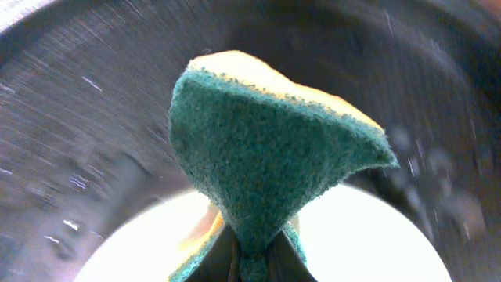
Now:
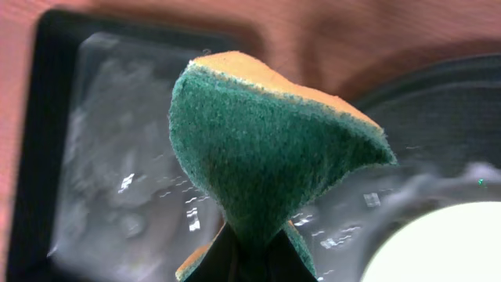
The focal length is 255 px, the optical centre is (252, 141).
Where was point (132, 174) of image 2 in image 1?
out of view
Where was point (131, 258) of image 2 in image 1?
out of view
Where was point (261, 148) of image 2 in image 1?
moved
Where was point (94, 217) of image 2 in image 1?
out of view
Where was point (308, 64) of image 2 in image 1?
out of view
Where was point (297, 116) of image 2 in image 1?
moved
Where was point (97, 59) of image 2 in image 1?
out of view
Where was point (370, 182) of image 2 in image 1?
[53, 211]
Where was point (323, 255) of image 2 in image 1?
out of view
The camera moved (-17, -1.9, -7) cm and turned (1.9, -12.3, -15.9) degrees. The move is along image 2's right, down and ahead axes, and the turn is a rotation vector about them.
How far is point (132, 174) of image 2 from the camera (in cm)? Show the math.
Same point in image 1: out of view, so can't triangulate
Depth ≈ 24.6 cm
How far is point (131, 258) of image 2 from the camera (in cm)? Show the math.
Same point in image 1: out of view, so can't triangulate
Depth ≈ 25.2 cm
